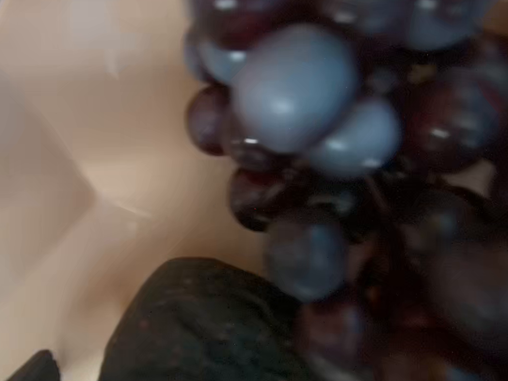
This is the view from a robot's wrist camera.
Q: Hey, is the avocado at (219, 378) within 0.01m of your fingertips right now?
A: no
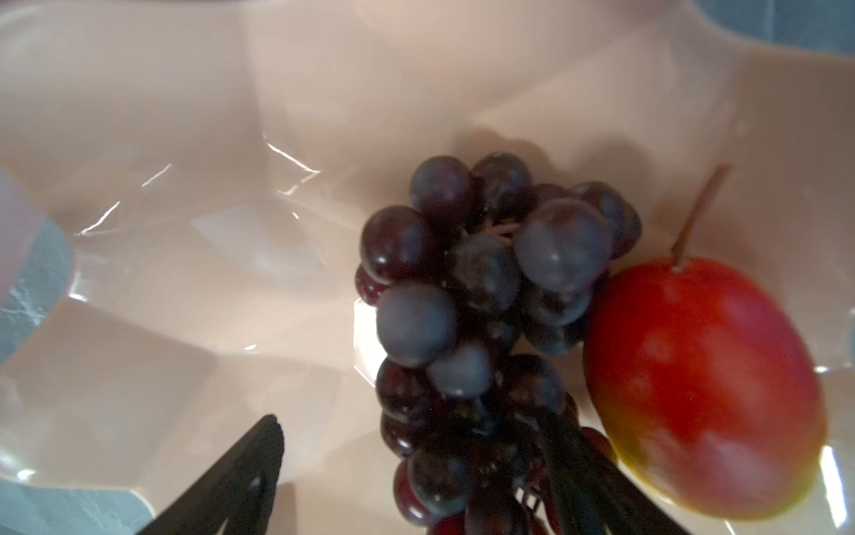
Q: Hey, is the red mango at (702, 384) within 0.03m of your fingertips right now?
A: no
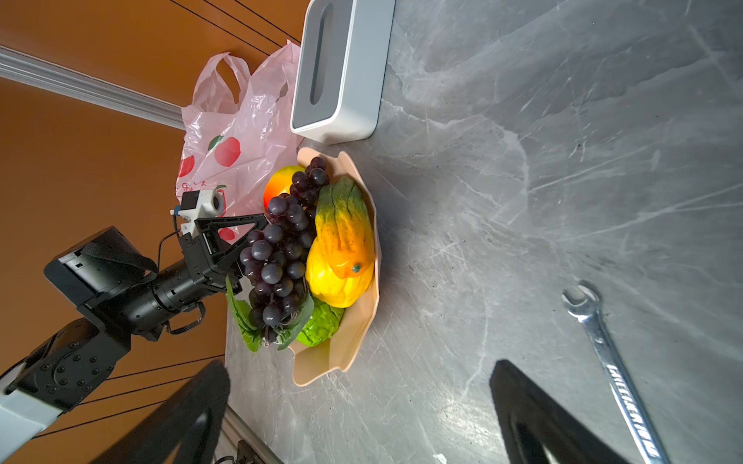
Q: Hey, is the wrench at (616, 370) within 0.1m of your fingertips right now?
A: no
